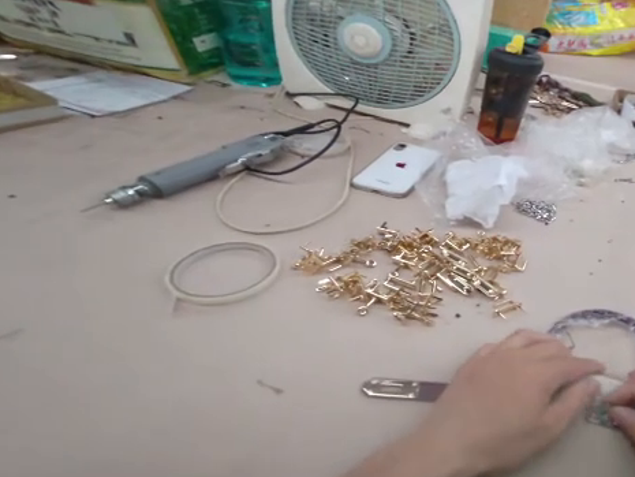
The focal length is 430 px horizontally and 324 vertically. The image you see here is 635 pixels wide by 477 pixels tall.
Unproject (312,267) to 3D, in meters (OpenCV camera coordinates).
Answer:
(-0.003, 0.038, 0.489)

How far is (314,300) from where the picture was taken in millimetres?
458

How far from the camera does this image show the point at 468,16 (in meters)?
0.519

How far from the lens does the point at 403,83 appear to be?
657 mm

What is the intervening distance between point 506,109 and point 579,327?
1.494ft

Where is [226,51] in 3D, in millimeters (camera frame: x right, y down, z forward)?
(-146, -414, 818)

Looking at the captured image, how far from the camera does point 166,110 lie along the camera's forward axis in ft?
2.517

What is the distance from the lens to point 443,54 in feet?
1.938

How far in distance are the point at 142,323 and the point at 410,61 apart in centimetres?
52.7

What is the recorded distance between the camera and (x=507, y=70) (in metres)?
0.546

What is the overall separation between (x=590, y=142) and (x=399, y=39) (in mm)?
351

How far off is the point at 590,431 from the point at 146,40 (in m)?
0.883

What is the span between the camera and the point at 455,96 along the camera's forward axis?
0.626m

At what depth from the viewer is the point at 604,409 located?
29.5 centimetres

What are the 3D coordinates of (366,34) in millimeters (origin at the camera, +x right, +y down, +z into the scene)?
(53, -382, 607)

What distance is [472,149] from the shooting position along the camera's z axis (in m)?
0.617

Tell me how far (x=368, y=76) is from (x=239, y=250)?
405 mm
